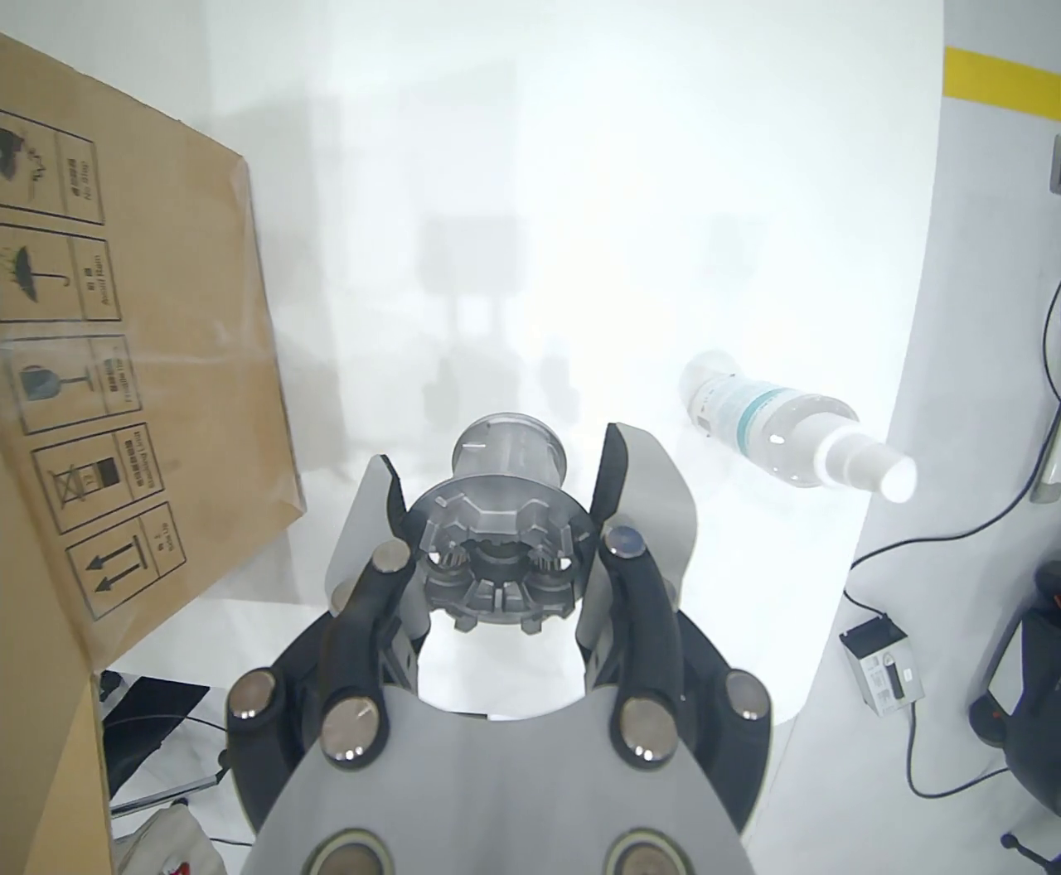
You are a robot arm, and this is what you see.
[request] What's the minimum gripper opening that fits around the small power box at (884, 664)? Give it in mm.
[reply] 141 mm
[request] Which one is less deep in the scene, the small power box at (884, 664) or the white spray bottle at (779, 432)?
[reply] the white spray bottle
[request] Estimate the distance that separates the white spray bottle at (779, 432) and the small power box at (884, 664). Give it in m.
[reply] 1.154 m
